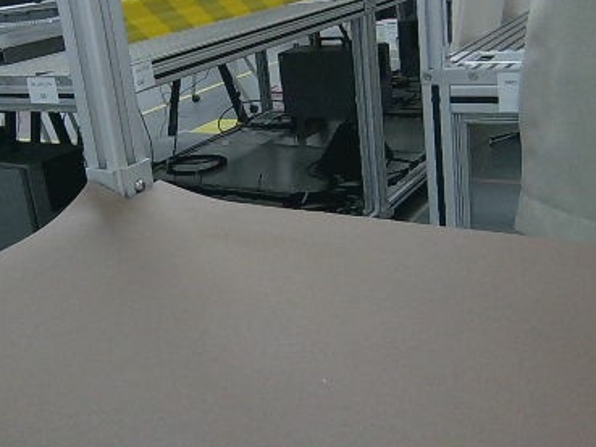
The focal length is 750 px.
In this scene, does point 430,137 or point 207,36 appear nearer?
point 430,137

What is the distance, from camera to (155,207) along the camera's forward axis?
0.501 m

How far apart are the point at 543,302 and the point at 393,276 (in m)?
0.071

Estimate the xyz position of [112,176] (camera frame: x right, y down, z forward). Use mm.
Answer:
(-127, -32, 503)

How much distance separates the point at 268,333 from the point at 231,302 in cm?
3.8

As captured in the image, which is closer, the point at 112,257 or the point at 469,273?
the point at 469,273

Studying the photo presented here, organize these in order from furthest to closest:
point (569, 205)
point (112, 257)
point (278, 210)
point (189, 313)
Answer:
point (569, 205) → point (278, 210) → point (112, 257) → point (189, 313)

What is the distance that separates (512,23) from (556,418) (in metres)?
1.199

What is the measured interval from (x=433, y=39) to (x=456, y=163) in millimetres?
176

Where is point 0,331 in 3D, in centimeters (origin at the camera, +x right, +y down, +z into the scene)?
(-14.6, 5.3, 36.3)

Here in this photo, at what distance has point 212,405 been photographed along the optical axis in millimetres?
293

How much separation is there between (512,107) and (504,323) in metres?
0.721

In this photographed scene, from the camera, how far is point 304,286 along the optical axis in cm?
38.2

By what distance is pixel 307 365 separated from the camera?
0.314 meters

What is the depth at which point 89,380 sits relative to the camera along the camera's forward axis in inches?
12.48

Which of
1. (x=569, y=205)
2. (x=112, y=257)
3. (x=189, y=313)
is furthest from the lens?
(x=569, y=205)

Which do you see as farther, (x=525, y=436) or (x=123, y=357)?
(x=123, y=357)

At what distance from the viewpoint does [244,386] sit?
0.304m

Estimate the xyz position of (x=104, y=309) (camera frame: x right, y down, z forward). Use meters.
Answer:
(-0.098, 0.044, 0.378)

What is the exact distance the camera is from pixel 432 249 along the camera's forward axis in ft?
1.342

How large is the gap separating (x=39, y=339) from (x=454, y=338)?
190 mm

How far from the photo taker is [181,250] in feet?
1.433

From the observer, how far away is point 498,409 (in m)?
0.277
